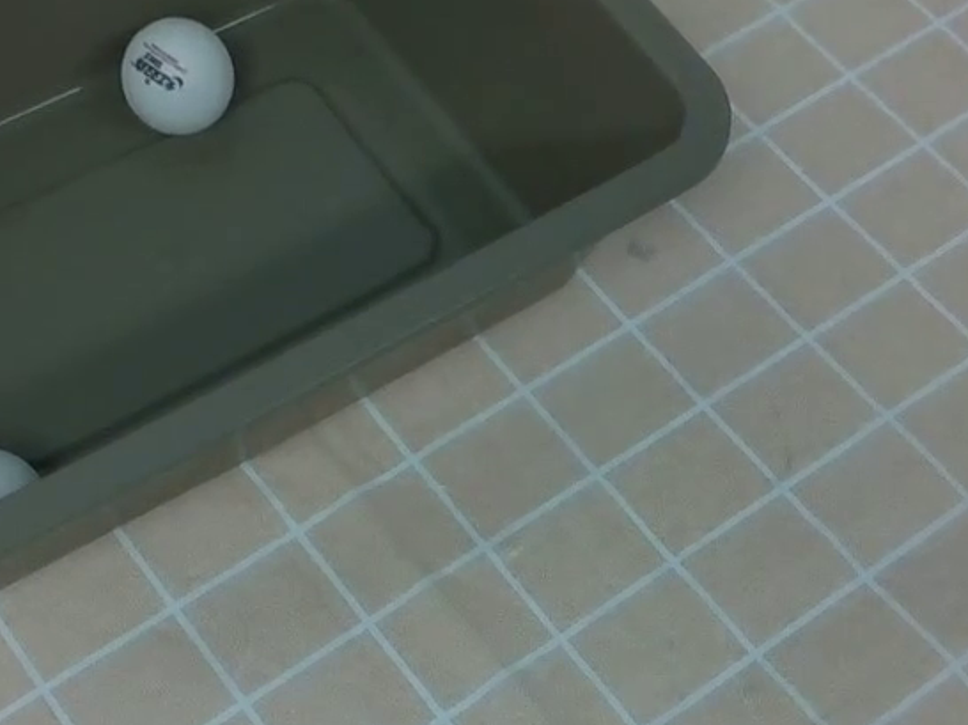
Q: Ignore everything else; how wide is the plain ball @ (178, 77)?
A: approximately 4 centimeters
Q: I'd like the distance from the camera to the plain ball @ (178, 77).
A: approximately 56 centimeters
